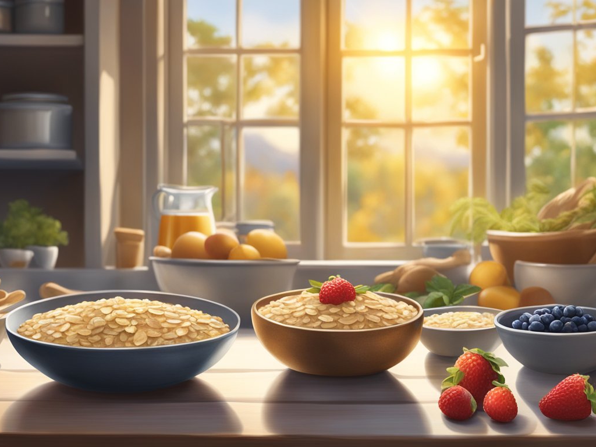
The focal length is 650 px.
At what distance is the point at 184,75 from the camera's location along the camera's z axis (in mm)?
2163

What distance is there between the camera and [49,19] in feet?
5.72

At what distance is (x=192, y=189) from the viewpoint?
1758mm

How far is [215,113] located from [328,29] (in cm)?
48

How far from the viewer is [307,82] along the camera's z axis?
216cm

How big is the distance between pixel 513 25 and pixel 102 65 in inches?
50.0

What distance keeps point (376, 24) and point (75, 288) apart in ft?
4.31

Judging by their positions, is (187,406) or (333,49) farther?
(333,49)

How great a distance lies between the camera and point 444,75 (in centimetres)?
221

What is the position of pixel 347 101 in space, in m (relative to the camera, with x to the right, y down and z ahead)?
(0.17, -0.42, 2.24)

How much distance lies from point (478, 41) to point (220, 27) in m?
0.87

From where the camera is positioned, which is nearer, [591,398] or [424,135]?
[591,398]

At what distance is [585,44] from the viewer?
201 cm

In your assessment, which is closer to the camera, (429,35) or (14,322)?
(14,322)

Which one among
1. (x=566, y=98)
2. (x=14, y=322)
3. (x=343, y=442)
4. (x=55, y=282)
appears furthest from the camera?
(x=566, y=98)

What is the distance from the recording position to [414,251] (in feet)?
7.30

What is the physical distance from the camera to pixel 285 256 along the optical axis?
1552 millimetres

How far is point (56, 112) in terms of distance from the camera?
68.2 inches

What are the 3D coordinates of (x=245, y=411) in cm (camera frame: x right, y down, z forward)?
(-6, 23, 77)

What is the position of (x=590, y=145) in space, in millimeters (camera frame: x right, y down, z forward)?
(906, -243, 2023)

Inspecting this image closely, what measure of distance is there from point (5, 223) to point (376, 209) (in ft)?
3.97

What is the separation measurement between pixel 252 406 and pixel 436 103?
1.65 meters

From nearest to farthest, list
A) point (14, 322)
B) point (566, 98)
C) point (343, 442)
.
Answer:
point (343, 442)
point (14, 322)
point (566, 98)
